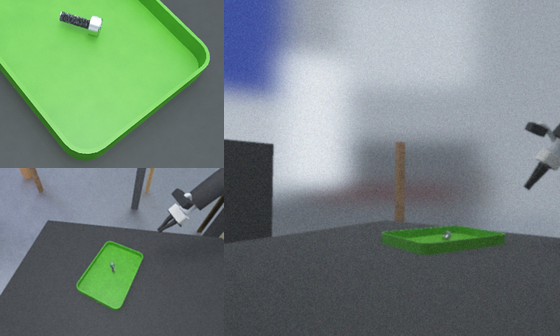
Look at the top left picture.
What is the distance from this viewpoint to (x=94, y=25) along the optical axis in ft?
1.092

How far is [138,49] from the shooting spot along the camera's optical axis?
13.85 inches

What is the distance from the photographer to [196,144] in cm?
30.8

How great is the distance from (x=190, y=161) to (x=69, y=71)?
0.159 meters

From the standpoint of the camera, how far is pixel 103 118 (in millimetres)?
305

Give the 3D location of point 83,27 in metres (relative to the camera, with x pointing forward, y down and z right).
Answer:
(0.355, -0.065, -0.033)

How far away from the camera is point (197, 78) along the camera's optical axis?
1.140ft

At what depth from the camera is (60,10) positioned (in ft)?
1.190

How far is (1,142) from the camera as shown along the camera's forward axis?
284mm

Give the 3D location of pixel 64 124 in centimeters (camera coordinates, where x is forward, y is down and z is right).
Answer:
(29.7, 4.0, -4.6)

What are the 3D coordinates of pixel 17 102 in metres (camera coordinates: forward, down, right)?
(0.304, 0.019, -0.094)

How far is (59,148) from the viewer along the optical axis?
0.945 feet

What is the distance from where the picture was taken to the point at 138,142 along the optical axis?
0.987 ft
